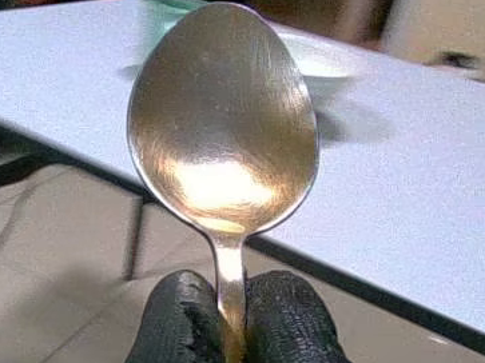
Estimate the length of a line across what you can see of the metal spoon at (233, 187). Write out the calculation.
Physical span: about 3.7 cm
Edges: (175, 214), (319, 150)
Span in the image = sqrt((319 - 175)^2 + (214 - 150)^2) = 158 px
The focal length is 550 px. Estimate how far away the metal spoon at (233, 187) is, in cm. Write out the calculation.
Distance = focal length * physical span / span in the image = 550 * 3.7 / 158 = 12.9 cm
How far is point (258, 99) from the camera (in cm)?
12.3
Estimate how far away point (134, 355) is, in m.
0.073
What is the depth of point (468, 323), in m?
0.310
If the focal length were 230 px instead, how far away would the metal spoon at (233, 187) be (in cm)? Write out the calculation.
Distance = focal length * physical span / span in the image = 230 * 3.7 / 158 = 5.4 cm
